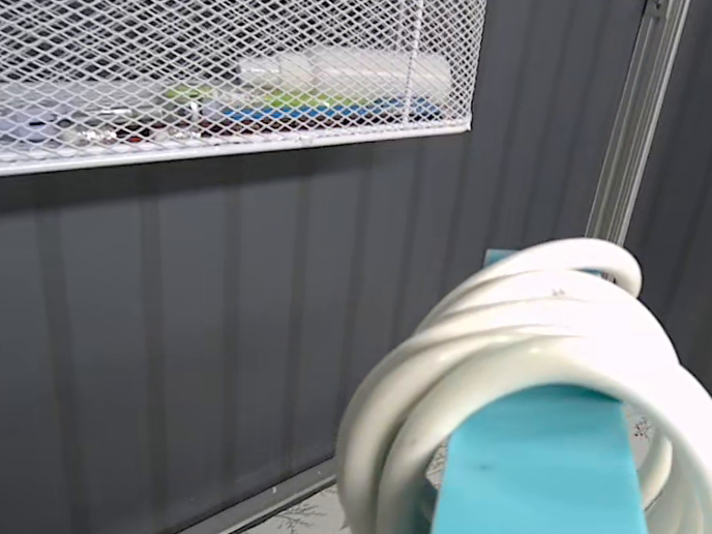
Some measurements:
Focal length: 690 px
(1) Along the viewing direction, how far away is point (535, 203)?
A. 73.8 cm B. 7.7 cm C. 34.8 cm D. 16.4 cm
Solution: A.
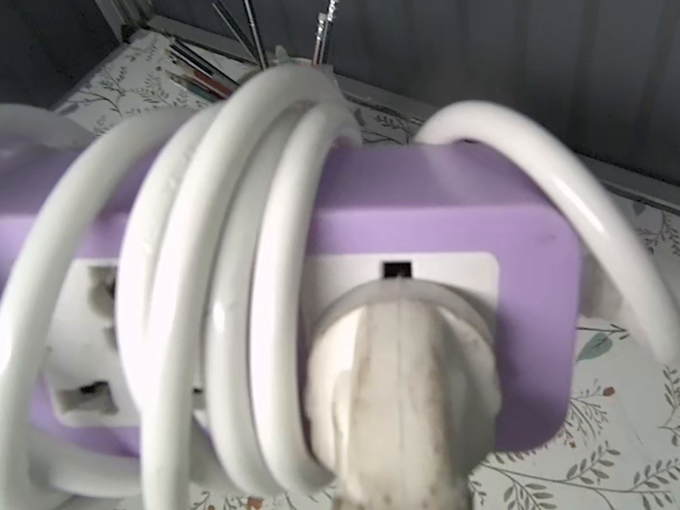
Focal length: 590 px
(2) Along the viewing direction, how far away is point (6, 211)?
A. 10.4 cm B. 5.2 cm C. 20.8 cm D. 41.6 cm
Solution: A.
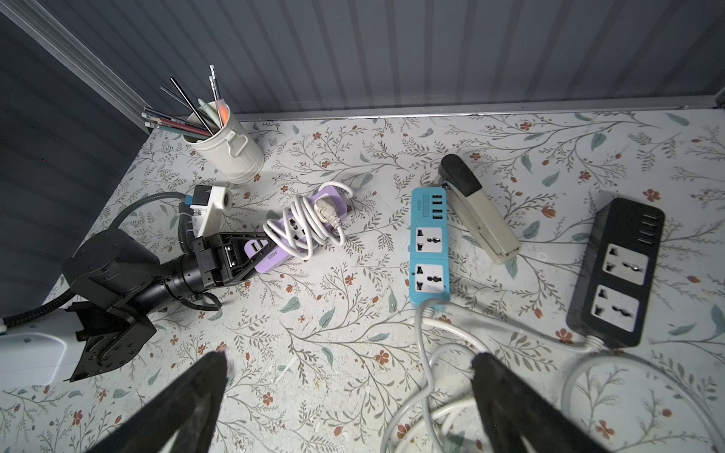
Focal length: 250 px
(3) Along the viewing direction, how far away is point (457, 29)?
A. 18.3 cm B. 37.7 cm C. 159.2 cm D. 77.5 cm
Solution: B.
